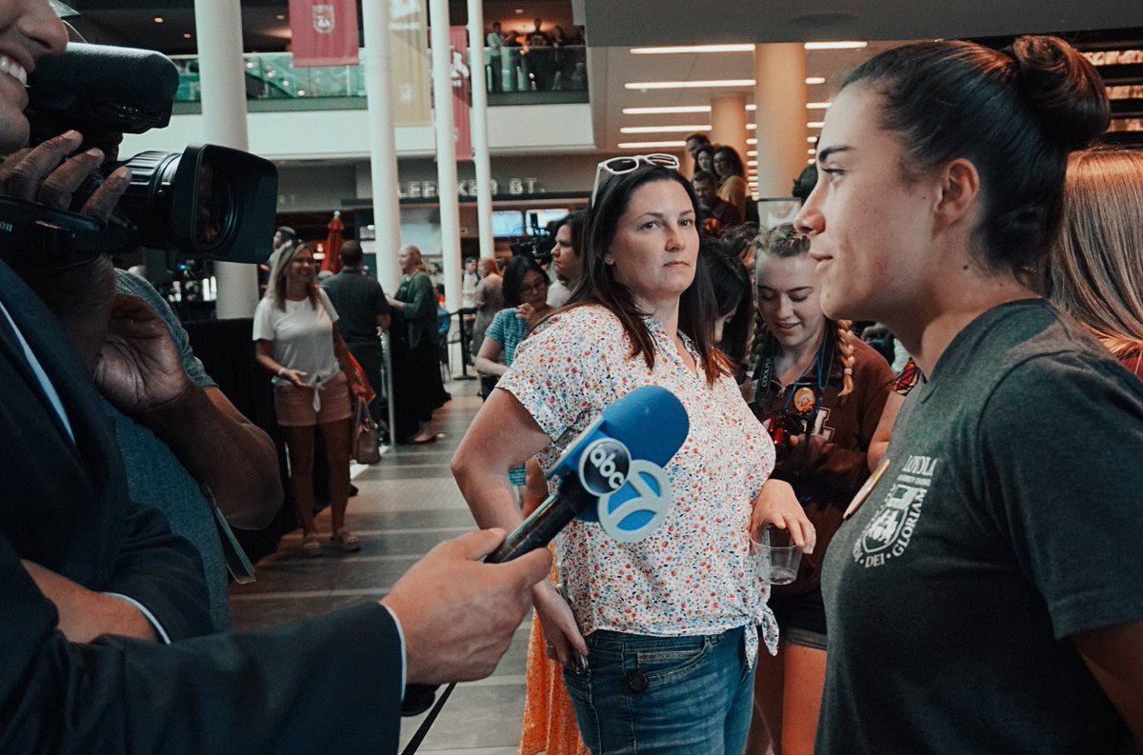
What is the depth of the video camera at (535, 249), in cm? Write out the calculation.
Edge pixels: (510, 246), (553, 246)
True size ≈ 28.5 cm
Size in the image = 553 - 510 = 43 px
Focal length ≈ 1080 px
Distance from the camera = focal length × true size / size in the image = 1080 × 28.5 / 43 = 715.8 cm
